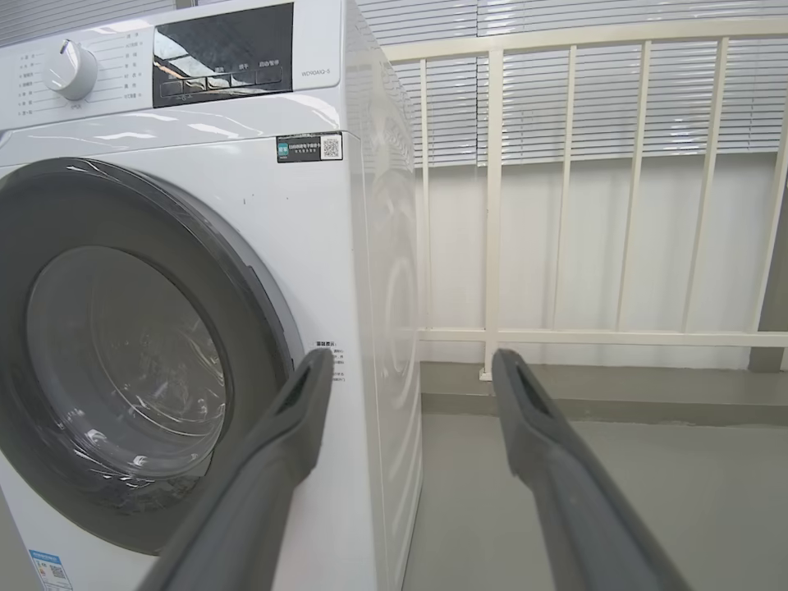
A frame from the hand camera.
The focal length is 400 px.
Prompt: What width must the gripper clear to close on the knob? No need to be exact. Say it as you would aloud.
Response: five centimetres

Prompt: Which of the knob and the white railing is at the greater distance from the camera?
Response: the white railing

Prompt: How long would a straight line from the knob to the white railing be? No need to be exact. Say it as you would aloud.
Response: one hundred six centimetres

